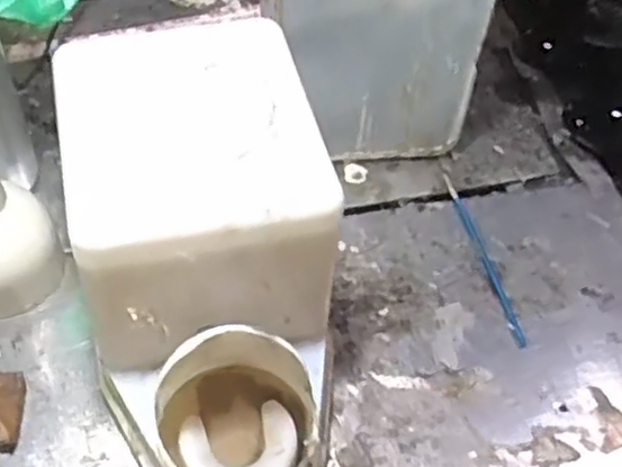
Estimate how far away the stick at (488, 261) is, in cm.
52.0
